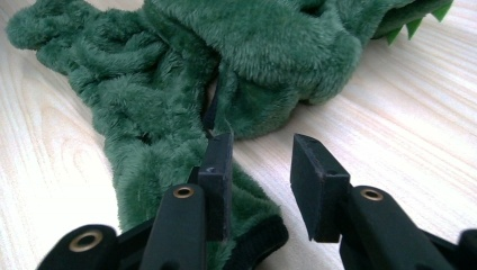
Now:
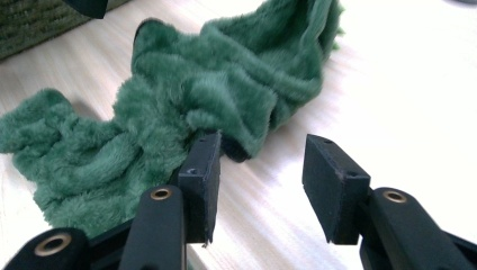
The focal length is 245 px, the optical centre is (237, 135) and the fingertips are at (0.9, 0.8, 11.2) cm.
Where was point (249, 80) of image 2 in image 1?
out of view
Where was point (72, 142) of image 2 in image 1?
[97, 26]
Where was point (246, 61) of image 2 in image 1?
out of view
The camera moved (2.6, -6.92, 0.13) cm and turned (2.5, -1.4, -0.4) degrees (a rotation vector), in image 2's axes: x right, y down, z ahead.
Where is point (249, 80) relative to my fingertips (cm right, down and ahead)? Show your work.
Same point in image 1: out of view, so can't triangulate
Estimated depth ≈ 15.3 cm
Right of the camera = (x - centre x) · depth / focal length = (249 - 237) · 15.3 / 245 = 0.7 cm
Down from the camera = (y - centre y) · depth / focal length = (80 - 135) · 15.3 / 245 = -3.4 cm
From the fingertips = (right, down, depth) - fingertips = (0.7, -3.4, 15.3) - (0.9, 0.8, 11.2) = (-0.2, -4.2, 4.1) cm
Is that point where the fingertips would close? no
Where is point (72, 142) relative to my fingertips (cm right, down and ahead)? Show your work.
Same point in image 1: (97, 26)
Lens distortion: small
Corrected for the turn = (97, 26) rotated by (-2.5, 1.4, 0.4) degrees = (108, 39)
Disparity in y = 39 - 142 = -103 px
Pixels from centre = 39 - 135 = -96 px
Depth = (focal length · move down - pixels from centre · move ahead) / disparity = (245 · (-6.92) - (-96) · 0.13) / (-103) = (-1695.4 - (-12.48)) / (-103) = -1682.92 / (-103) = 16.3 cm
Right of the camera ≈ -11.1 cm
Down from the camera ≈ 0.4 cm
From the fingertips = (right, down, depth) - fingertips = (-11.1, 0.4, 16.3) - (0.9, 0.8, 11.2) = (-12.0, -0.4, 5.1) cm
Is that point where the fingertips would close? no
